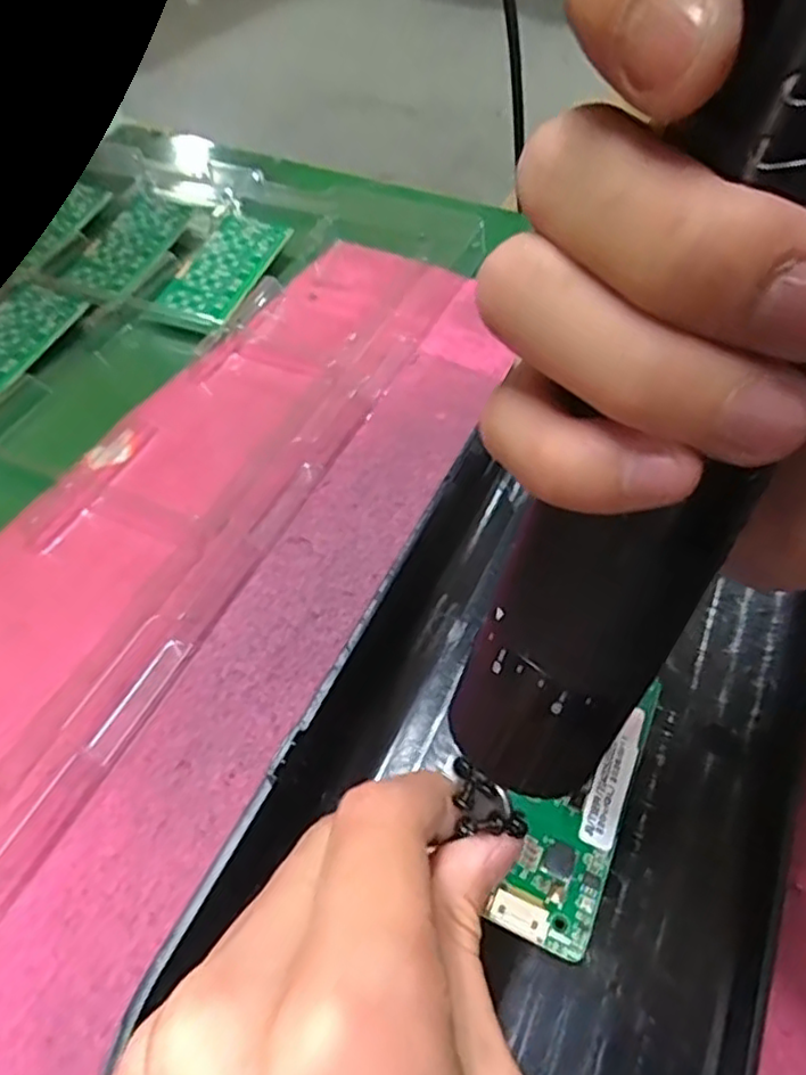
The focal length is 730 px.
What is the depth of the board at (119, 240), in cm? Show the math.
Edges: (168, 200), (86, 293)
Real size: about 7.7 cm
Size in pixels = sqrt((168 - 86)^2 + (293 - 200)^2) = 124 px
Distance from the camera = focal length * real size / size in pixels = 730 * 7.7 / 124 = 45.3 cm
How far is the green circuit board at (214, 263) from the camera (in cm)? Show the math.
Edges: (263, 221), (181, 320)
Real size: about 7.6 cm
Size in pixels = sqrt((263 - 181)^2 + (320 - 221)^2) = 129 px
Distance from the camera = focal length * real size / size in pixels = 730 * 7.6 / 129 = 43.0 cm
